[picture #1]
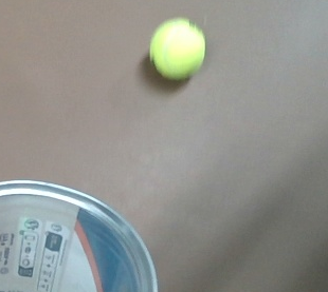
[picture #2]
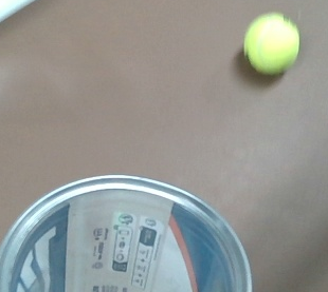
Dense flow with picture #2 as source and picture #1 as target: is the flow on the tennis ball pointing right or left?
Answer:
left
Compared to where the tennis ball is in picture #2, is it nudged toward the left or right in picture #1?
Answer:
left
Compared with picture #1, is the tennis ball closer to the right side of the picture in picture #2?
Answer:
yes
